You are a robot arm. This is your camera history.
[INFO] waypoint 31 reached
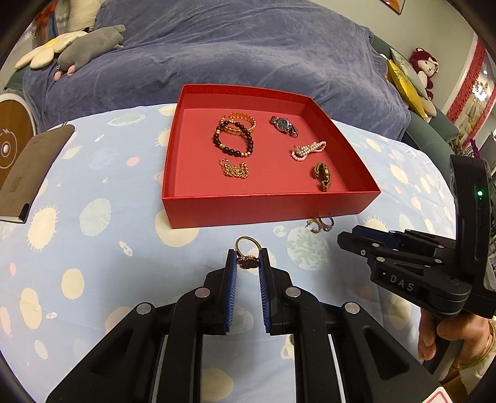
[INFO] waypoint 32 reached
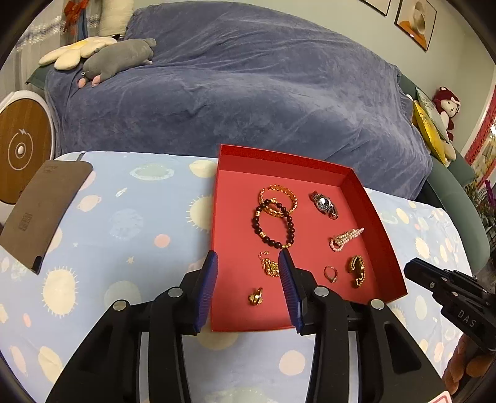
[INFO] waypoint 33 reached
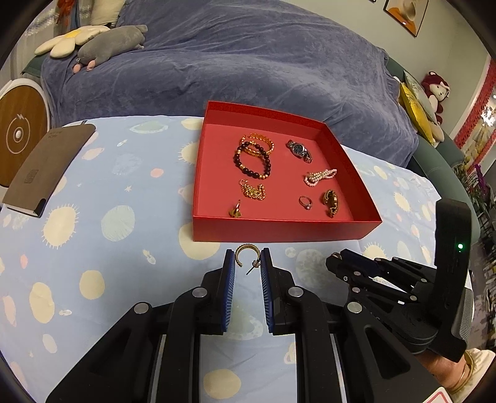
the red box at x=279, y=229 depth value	19.2 cm
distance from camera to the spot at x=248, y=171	27.3 cm
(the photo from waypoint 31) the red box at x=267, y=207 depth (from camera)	17.6 cm
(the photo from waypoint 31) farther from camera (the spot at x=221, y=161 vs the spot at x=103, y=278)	the spot at x=221, y=161
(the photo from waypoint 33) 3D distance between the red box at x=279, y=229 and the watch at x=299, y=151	19.3 cm
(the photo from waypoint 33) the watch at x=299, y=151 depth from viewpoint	32.7 cm
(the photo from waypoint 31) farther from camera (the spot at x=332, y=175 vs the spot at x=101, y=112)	the spot at x=101, y=112
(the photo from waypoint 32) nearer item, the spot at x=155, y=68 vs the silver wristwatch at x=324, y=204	the silver wristwatch at x=324, y=204
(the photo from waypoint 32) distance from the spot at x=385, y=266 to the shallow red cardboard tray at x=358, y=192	13.6 cm
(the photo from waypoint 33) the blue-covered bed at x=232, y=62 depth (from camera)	65.1 cm
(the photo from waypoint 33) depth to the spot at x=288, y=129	35.7 cm
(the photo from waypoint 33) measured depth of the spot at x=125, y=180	22.1 cm
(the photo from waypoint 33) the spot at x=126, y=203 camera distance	20.4 cm
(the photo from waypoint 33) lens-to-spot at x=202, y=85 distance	62.2 cm
